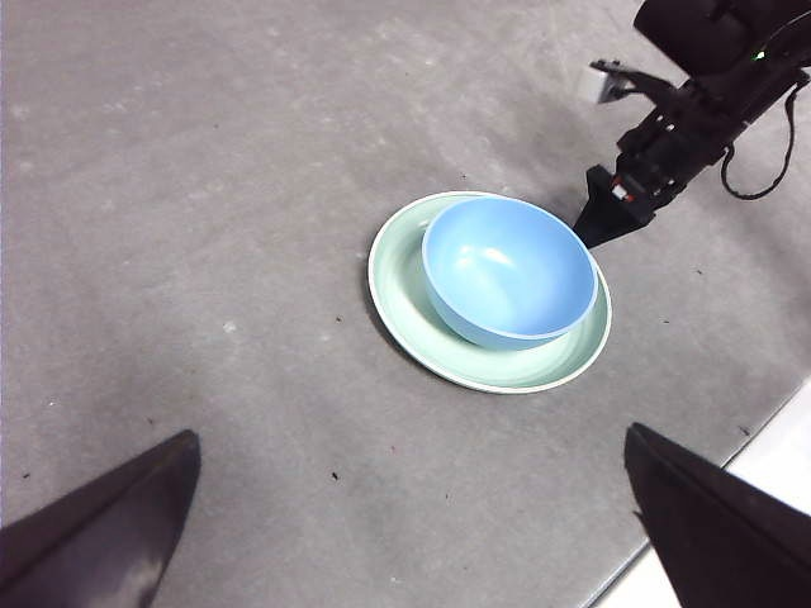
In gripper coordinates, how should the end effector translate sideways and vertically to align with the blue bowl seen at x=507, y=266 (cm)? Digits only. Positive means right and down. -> 7.9, 7.2
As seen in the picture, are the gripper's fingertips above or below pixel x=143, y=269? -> Below.
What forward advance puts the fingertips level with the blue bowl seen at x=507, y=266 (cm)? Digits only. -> 37.2
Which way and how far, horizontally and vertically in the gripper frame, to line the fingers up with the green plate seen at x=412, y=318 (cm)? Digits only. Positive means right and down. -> -0.3, 9.6
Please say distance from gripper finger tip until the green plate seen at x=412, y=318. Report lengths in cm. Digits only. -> 32.4
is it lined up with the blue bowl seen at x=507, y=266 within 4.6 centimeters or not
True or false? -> False.
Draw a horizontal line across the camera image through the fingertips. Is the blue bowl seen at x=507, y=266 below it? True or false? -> False.
